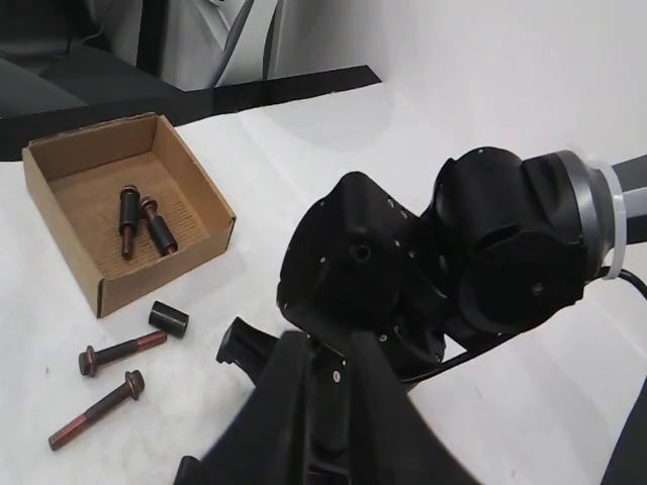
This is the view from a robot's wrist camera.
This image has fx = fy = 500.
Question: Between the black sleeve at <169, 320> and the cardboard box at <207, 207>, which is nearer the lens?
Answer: the black sleeve

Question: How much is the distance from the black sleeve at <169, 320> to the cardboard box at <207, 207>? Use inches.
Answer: 5.2 inches

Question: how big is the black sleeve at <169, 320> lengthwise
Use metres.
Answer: 0.031 metres

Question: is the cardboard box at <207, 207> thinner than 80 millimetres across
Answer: no

